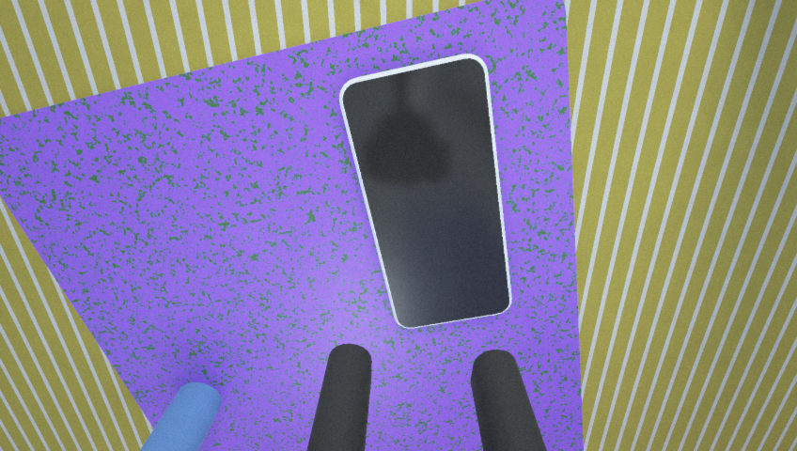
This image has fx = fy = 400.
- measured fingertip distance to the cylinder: 21.5 cm
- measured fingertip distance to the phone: 11.4 cm
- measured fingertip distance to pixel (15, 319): 29.9 cm
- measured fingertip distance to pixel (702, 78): 20.7 cm
